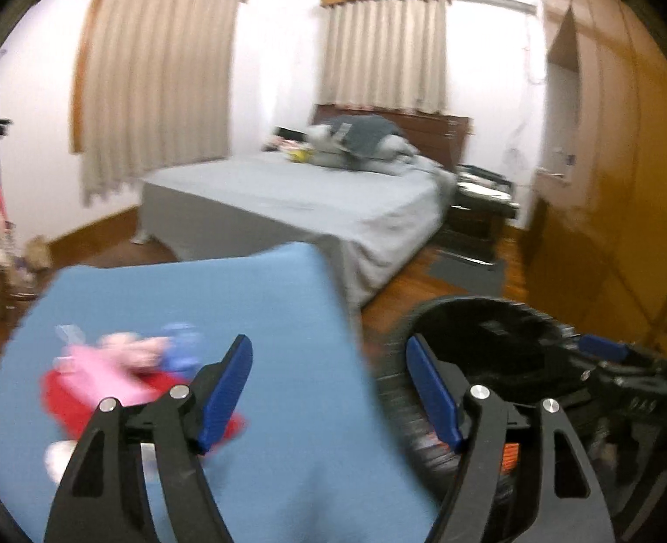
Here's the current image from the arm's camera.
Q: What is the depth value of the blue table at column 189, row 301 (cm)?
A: I'd say 35.6 cm.
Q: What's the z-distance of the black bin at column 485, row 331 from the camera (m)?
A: The camera is 0.373 m from the black bin at column 485, row 331.
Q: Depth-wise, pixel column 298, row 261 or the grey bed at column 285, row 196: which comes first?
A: Pixel column 298, row 261 is the nearer one.
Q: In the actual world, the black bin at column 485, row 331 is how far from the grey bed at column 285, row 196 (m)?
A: Approximately 0.868 m.
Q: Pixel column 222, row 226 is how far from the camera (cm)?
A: 104.7 cm from the camera.
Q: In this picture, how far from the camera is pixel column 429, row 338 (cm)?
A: About 35.8 cm.
